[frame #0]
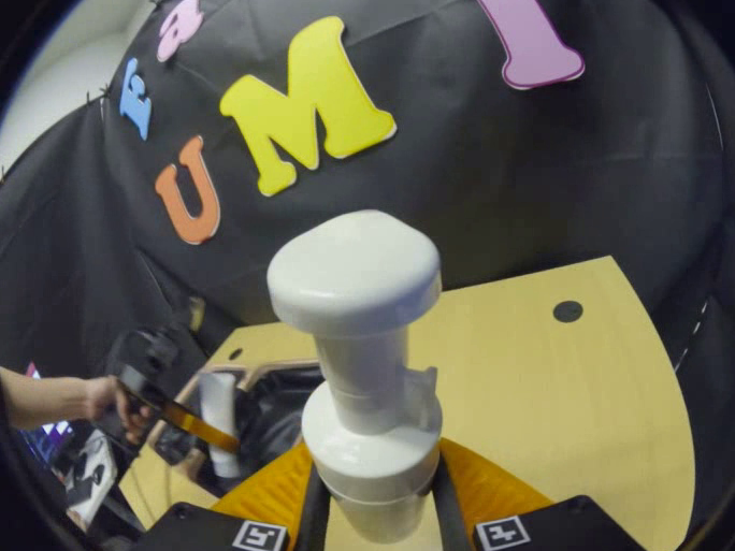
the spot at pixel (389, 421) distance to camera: 0.086 m
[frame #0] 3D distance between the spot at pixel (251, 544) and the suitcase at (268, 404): 0.570 m
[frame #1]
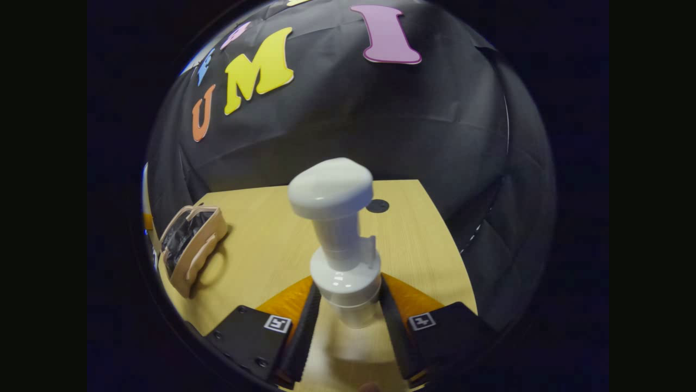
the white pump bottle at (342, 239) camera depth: 0.081 m
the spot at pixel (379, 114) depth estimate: 0.455 m
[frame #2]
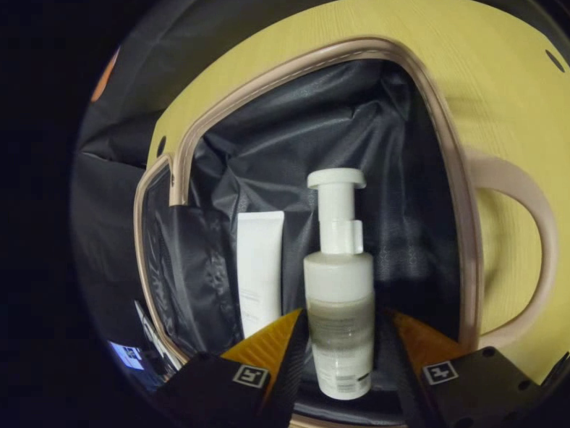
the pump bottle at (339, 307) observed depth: 0.101 m
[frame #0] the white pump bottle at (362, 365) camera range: 0.073 m
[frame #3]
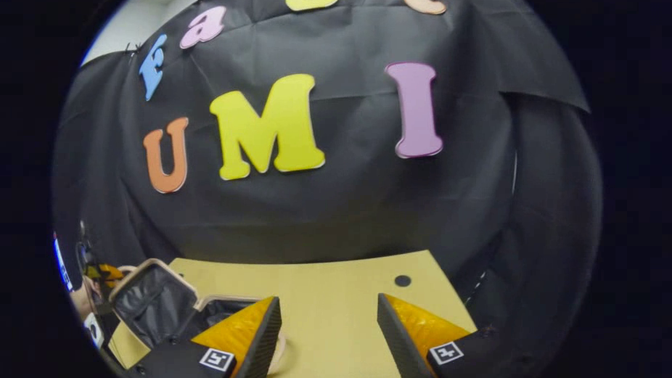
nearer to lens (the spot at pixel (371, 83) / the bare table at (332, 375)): the bare table at (332, 375)
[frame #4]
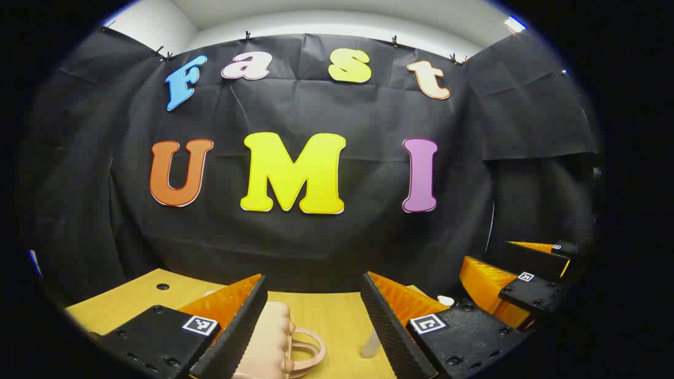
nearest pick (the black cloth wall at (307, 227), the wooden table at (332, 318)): the wooden table
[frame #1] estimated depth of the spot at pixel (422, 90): 0.378 m
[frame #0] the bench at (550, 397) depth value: 0.405 m
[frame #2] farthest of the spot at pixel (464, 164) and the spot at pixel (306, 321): the spot at pixel (306, 321)
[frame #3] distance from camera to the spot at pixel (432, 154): 0.689 m
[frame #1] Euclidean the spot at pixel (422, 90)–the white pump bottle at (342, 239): 0.570 m
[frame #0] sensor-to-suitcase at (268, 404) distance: 0.575 m
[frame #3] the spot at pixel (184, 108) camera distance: 0.655 m
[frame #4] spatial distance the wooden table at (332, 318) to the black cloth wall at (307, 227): 0.321 m
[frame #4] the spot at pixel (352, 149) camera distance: 0.603 m
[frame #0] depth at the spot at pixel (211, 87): 0.651 m
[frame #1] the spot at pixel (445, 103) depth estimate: 0.394 m
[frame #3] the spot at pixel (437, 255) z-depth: 0.800 m
